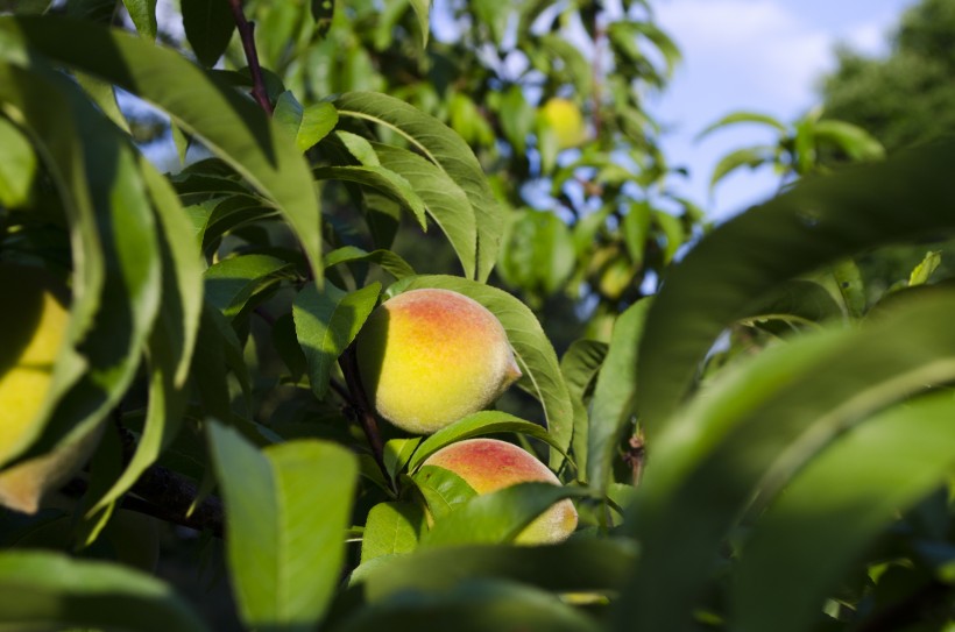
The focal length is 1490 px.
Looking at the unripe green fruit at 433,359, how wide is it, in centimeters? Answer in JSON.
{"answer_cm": 5.8}
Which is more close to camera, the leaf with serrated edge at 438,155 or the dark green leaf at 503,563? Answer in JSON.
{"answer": "dark green leaf"}
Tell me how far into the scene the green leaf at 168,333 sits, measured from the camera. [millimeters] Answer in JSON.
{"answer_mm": 433}
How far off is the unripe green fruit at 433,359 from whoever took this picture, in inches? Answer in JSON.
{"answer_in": 24.2}
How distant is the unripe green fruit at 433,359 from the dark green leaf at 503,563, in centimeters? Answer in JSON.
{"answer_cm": 21.3}
